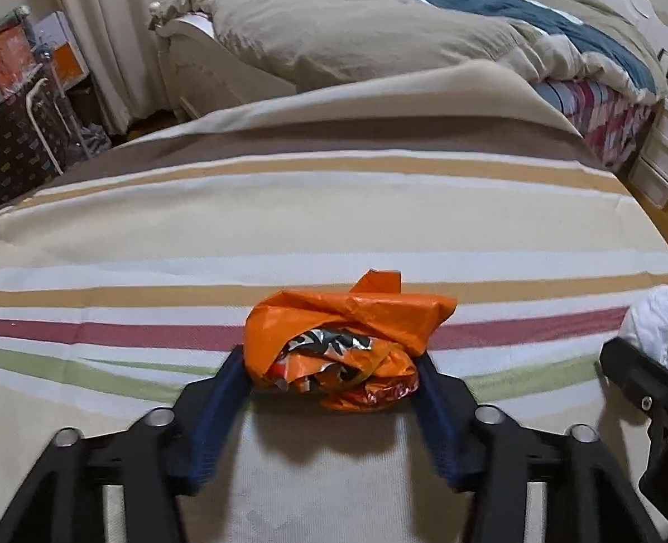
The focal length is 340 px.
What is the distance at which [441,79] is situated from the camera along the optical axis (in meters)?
0.19

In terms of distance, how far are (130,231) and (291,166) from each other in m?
0.10

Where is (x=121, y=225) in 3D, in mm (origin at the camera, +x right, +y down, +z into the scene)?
(-122, -26, 169)

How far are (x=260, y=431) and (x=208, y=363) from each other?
1.33 inches

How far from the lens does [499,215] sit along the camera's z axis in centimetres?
16.8

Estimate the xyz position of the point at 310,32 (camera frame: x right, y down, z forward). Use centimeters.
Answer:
(-2.4, -26.8, 31.7)

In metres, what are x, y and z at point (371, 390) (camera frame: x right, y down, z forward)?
(0.010, 0.033, 0.089)

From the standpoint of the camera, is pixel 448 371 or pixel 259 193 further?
pixel 259 193

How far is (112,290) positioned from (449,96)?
0.747 ft

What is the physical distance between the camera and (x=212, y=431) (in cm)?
7.6

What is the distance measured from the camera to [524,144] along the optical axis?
0.669 ft

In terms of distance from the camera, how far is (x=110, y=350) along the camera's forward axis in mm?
124

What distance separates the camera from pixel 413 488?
95 millimetres

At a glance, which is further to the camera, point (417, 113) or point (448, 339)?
point (417, 113)

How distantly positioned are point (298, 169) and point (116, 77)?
1.69 meters

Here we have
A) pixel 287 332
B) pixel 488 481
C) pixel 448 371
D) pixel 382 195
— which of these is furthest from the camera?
pixel 382 195

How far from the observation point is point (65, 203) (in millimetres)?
182

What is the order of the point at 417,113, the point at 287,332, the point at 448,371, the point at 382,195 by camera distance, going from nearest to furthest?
1. the point at 287,332
2. the point at 448,371
3. the point at 382,195
4. the point at 417,113

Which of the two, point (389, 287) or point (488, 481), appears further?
point (389, 287)

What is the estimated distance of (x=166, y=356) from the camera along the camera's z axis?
0.12 meters

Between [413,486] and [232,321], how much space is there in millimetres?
93

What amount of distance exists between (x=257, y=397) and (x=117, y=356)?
0.07m

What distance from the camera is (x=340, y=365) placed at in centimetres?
8.8
